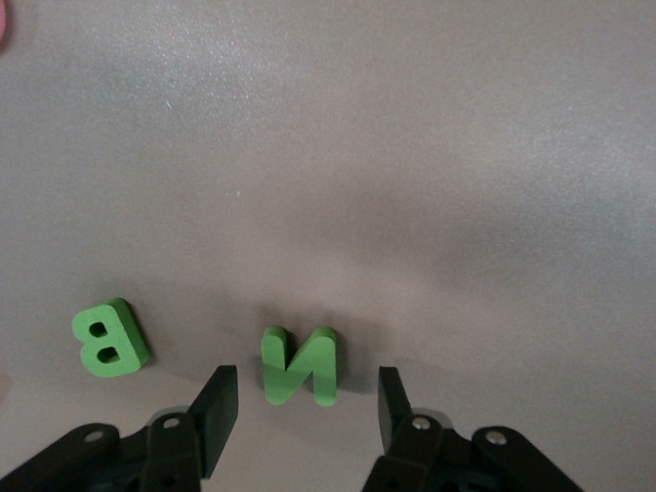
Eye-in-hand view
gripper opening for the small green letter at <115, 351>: 1.0 inches
